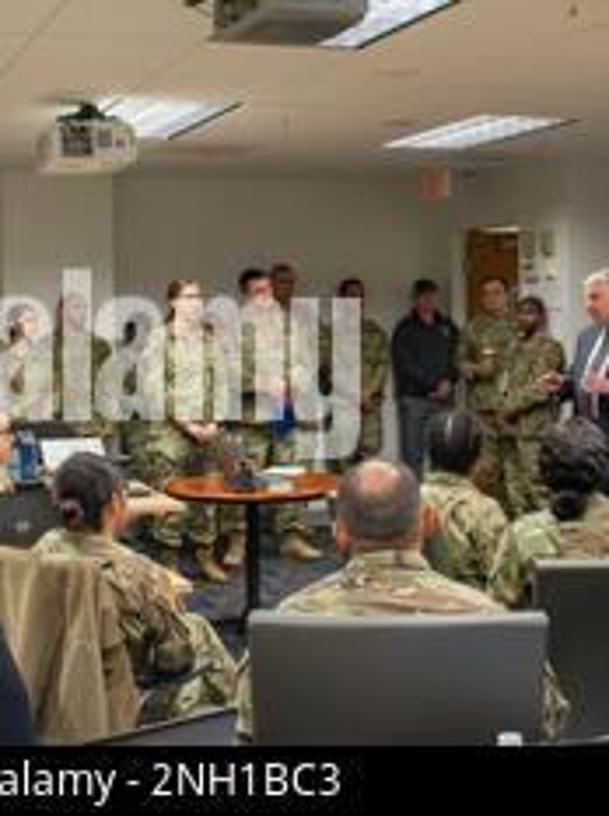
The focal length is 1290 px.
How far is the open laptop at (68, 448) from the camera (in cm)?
563.3
